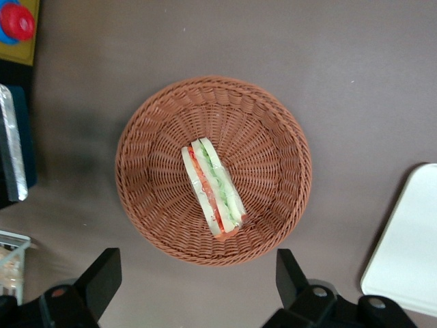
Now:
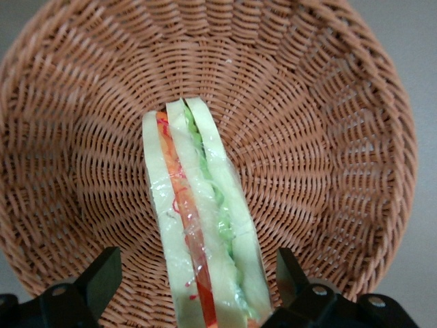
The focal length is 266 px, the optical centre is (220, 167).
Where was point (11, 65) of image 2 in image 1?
[125, 140]
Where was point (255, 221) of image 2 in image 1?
[243, 191]
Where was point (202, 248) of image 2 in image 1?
[215, 203]
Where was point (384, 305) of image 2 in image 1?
on the gripper
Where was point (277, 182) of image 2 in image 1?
[251, 170]
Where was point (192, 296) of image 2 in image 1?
[213, 219]
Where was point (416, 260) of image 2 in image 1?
[338, 200]
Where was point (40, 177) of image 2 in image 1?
[138, 184]
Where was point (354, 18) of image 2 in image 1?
[267, 96]
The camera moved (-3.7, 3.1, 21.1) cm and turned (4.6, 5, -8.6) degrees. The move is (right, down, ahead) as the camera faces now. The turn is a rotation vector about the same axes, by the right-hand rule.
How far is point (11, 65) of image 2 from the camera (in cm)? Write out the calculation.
Match in image 1: (125, 140)
Lens distortion: small
Without the rotation = (125, 140) rotated by (-4.6, -5, 8.6) degrees = (103, 145)
Parallax in x = 103 − 11 = 92 px
Pixels from centre = 103 − 220 = -117 px
Depth = (focal length × move right − pixels from centre × move ahead) ÷ parallax = (266 × (-3.7) − (-117) × 21.1) ÷ 92 = (-984.2 − (-2468.7)) ÷ 92 = 1484.5 ÷ 92 = 16.1 cm
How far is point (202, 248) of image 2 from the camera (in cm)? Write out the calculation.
Match in image 1: (215, 203)
Lens distortion: small
Without the rotation = (215, 203) rotated by (-4.6, -5, 8.6) degrees = (184, 222)
Parallax in y = 222 − 248 = -26 px
Pixels from centre = 222 − 167 = 55 px
Depth = (focal length × move down − pixels from centre × move ahead) ÷ parallax = (266 × 3.1 − 55 × 21.1) ÷ (-26) = (824.6 − 1160.5) ÷ (-26) = -335.9 ÷ (-26) = 12.9 cm
